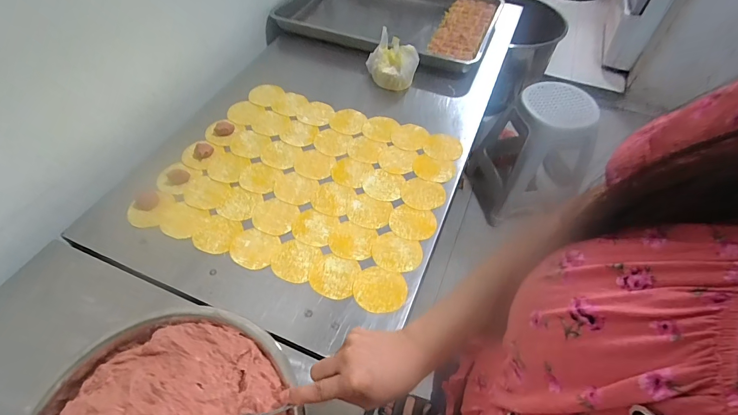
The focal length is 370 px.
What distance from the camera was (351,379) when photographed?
322mm

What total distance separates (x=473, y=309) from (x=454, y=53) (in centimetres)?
74.8

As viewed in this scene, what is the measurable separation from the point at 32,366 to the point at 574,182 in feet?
5.722

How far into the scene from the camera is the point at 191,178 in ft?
2.348

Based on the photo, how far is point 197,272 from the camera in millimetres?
593

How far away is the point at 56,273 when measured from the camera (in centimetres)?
59.9

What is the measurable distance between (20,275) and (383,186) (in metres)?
0.638

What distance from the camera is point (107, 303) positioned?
1.884 feet

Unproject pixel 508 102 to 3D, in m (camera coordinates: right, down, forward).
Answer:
(0.586, -0.442, 1.594)

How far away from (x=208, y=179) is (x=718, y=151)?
720 millimetres

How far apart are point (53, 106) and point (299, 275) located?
56.7 cm

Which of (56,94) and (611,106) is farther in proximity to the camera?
(611,106)

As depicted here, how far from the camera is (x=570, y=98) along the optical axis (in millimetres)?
1386

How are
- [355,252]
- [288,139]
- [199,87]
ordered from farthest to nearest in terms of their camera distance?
[199,87] → [288,139] → [355,252]

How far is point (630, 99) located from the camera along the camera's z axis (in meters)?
1.967

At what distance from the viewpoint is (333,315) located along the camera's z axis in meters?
0.556

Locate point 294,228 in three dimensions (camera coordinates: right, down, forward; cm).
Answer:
(-13.2, 3.8, 65.3)

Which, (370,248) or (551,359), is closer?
(551,359)

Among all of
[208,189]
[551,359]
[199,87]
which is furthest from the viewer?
[199,87]

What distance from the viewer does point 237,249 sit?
0.624m

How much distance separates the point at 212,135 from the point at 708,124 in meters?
0.779

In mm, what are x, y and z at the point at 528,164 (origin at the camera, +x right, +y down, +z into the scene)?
(629, -167, 1484)

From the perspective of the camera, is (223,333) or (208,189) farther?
(208,189)
